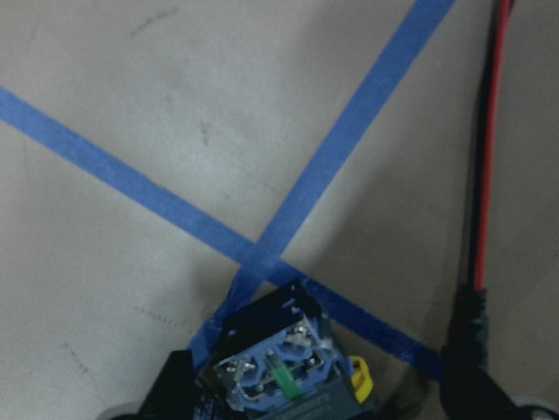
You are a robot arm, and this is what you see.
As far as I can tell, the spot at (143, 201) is 140 mm from the camera.
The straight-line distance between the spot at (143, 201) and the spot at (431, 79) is 103 mm.
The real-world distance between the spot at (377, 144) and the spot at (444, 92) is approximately 26 mm.
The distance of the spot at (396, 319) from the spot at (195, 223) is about 82 mm.
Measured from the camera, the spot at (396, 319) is 151 mm away.
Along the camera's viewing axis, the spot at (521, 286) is 145 mm out.
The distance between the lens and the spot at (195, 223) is 142 mm.
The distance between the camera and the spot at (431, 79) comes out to 126 mm.
